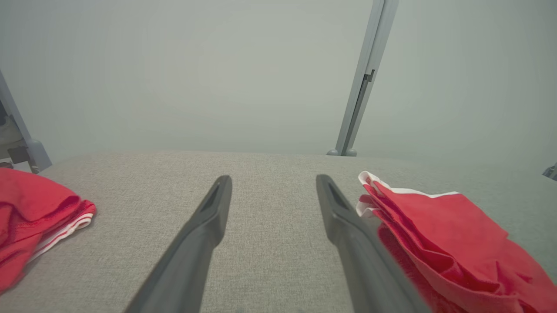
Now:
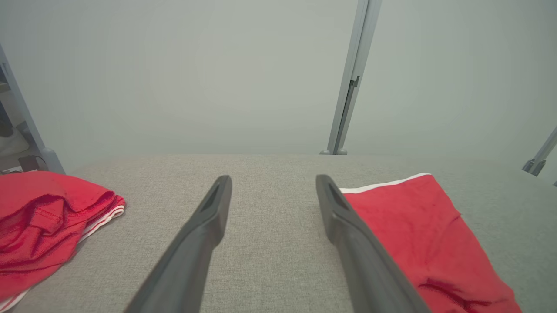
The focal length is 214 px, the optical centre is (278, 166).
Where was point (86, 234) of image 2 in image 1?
[39, 252]
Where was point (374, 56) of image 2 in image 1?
[391, 48]
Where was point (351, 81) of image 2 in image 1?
[365, 75]
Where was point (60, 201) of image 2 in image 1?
[6, 208]
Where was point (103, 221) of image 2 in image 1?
[64, 234]
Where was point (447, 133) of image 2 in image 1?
[465, 136]
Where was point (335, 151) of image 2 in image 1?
[343, 151]
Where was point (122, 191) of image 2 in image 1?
[96, 194]
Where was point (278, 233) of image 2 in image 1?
[282, 257]
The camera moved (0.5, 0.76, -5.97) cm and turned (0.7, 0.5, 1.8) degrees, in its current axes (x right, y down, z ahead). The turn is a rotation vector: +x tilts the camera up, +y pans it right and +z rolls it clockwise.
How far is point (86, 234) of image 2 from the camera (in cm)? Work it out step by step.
Match in image 1: (39, 252)
Lens distortion: too large to triangulate
Depth by eye: about 24.6 cm
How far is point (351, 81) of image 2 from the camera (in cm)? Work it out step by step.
Match in image 1: (365, 75)
Lens distortion: small
Corrected for the turn = (365, 75) rotated by (-0.7, -0.5, -1.8) degrees = (360, 76)
Shift in x = 360 - 351 = 9 px, too small to triangulate
Depth by eye: about 69.5 cm
